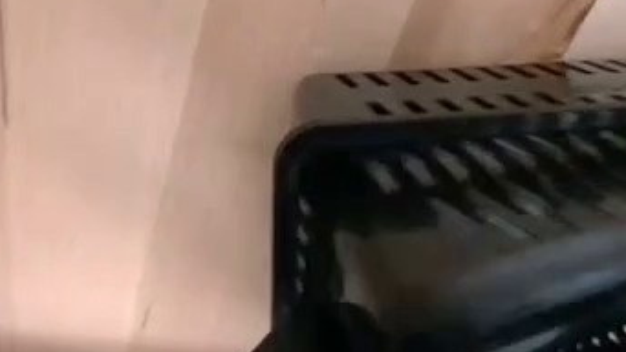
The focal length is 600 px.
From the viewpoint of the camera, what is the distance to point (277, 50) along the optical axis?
0.140 metres

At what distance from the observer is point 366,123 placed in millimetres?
99

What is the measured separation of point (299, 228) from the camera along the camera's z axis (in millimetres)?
99

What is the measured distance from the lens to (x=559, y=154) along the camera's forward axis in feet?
0.389

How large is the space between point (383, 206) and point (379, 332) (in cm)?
2.4

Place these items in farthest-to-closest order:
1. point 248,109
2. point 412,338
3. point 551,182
point 248,109 > point 551,182 > point 412,338

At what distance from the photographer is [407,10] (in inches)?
5.58

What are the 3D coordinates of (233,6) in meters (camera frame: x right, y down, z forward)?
(-0.018, -0.037, 0.133)

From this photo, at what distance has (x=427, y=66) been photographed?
0.151 metres

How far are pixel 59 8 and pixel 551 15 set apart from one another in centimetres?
11.4

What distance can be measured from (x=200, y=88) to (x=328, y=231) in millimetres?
58

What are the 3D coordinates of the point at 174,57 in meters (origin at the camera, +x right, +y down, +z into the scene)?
(-0.031, -0.027, 0.136)

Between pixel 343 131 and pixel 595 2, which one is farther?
pixel 595 2

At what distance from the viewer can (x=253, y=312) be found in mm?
185

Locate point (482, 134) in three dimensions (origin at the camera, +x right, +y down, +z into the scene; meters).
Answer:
(0.030, -0.007, 0.108)

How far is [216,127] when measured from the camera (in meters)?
0.148

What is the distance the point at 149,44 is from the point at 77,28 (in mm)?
15

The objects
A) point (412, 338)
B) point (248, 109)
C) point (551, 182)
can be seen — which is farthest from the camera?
point (248, 109)

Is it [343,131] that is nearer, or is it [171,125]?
[343,131]

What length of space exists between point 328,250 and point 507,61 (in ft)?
0.272

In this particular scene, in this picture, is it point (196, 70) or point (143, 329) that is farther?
point (143, 329)

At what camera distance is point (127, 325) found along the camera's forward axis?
17.7cm

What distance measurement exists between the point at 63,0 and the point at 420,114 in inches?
3.04
